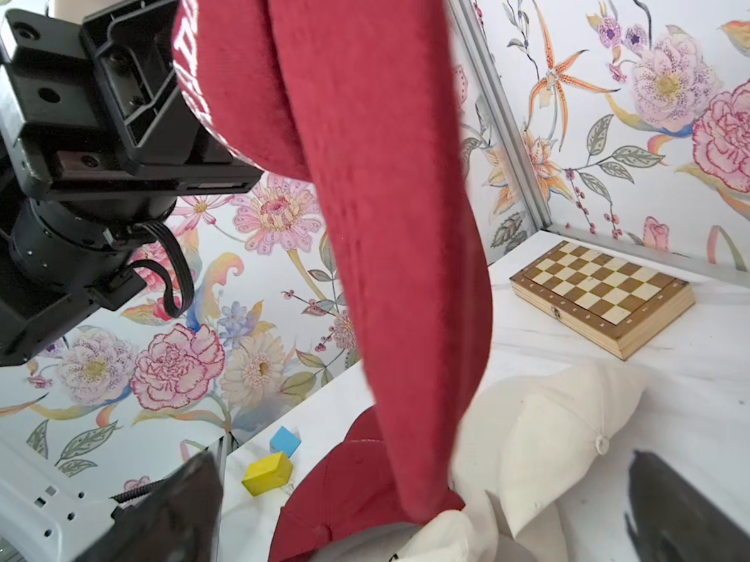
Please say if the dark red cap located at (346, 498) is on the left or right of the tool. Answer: left
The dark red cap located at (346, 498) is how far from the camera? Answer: 40.0 centimetres
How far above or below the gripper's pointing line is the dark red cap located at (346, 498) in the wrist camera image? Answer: down by 29.6 centimetres
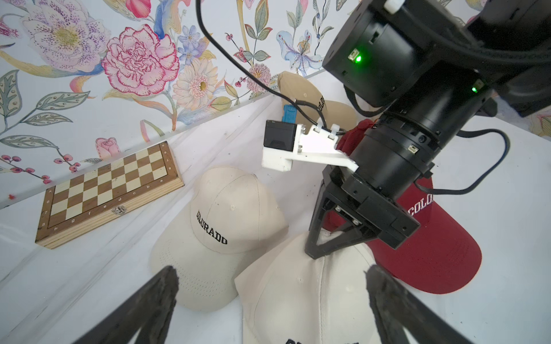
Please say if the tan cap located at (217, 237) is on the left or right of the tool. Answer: left
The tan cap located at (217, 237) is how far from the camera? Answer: 28.1 centimetres
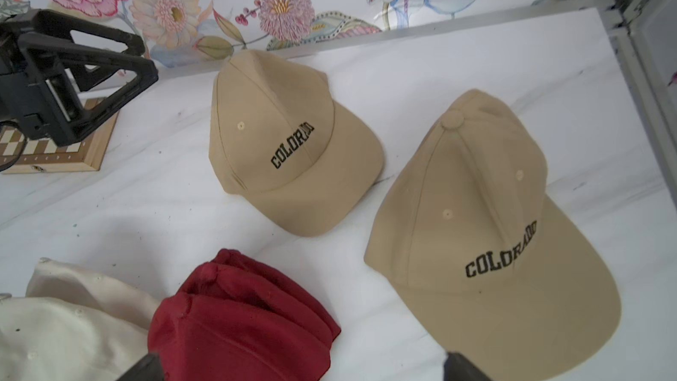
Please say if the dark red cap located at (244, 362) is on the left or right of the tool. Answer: left
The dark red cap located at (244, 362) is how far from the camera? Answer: 21.8 centimetres
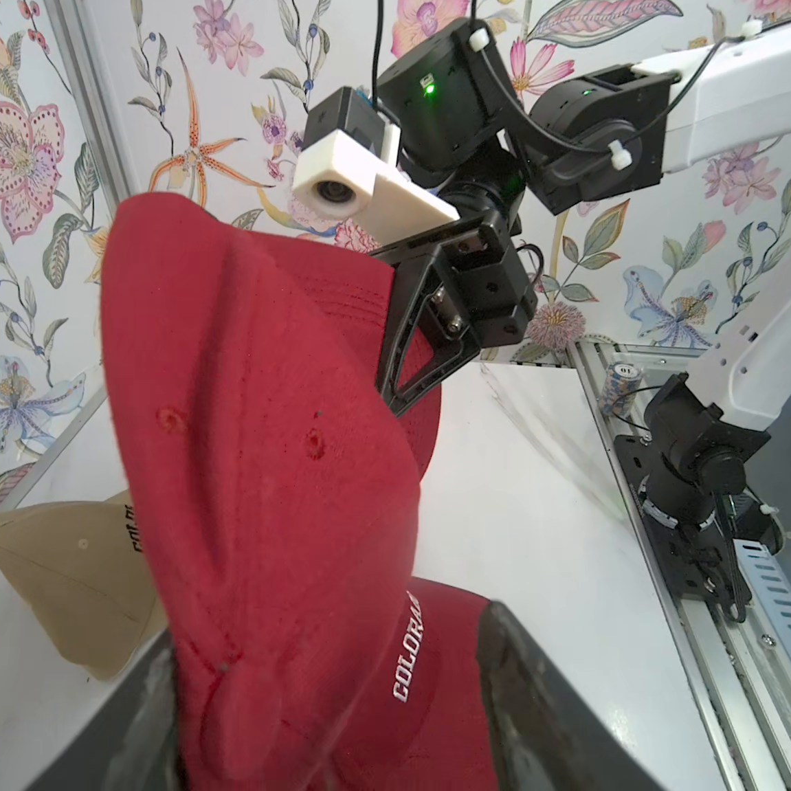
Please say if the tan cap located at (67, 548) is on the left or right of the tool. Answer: left
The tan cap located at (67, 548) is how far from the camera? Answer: 39.1 centimetres
